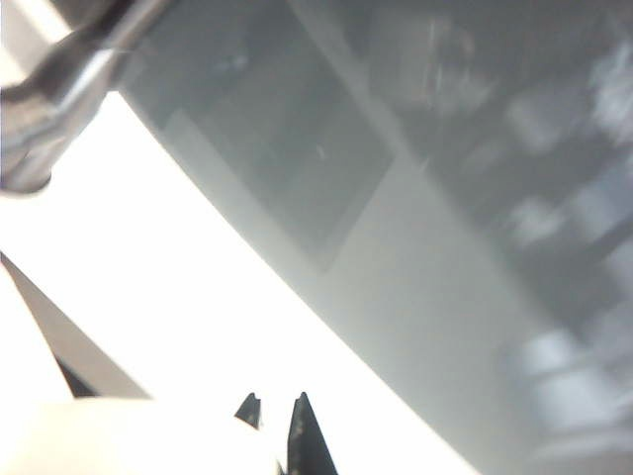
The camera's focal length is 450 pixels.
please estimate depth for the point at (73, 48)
~24 cm
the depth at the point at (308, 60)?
~31 cm
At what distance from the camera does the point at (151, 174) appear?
~38 cm
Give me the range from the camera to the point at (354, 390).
~42 cm
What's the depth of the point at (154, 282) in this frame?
~35 cm
